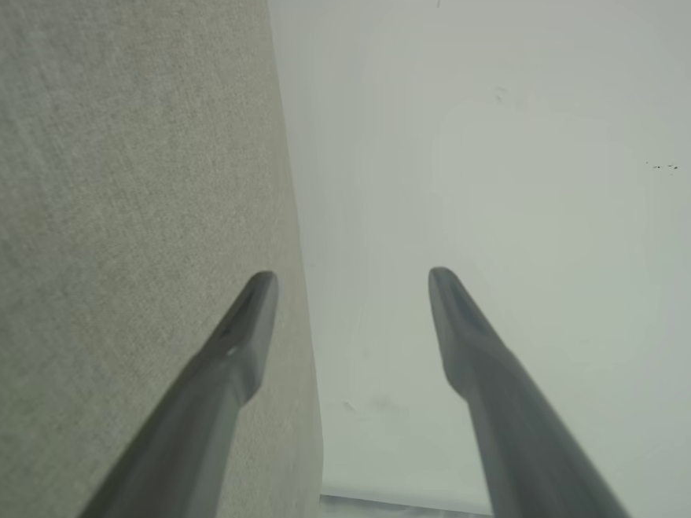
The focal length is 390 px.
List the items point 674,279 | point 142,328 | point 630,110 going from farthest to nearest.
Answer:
point 674,279 > point 630,110 > point 142,328

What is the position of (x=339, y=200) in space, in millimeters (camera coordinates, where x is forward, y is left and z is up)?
(636, 9, 98)

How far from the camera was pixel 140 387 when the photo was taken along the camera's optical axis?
0.571 ft

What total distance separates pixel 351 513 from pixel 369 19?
1404mm

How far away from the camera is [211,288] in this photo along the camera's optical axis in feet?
0.745

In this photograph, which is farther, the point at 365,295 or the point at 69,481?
the point at 365,295

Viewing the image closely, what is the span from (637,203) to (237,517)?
66.2 cm

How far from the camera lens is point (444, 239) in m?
0.648

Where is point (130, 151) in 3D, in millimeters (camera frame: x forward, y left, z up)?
(159, 87, 44)

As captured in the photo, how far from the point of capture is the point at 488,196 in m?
0.593

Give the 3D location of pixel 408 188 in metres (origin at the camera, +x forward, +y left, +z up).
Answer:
(0.604, -0.100, 0.113)

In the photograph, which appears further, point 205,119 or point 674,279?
point 674,279

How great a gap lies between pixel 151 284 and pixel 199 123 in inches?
3.53

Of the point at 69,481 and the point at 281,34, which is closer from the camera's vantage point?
the point at 69,481

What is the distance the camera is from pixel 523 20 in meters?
0.454

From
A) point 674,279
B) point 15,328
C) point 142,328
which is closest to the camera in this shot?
point 15,328

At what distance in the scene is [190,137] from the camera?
200 mm

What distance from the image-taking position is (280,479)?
1.232 ft

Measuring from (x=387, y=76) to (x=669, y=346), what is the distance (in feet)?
2.440

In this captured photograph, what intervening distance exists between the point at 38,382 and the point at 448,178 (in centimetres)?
55.2

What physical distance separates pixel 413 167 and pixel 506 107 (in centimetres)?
15.5

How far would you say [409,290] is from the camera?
72.1 centimetres

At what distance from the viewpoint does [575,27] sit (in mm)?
448
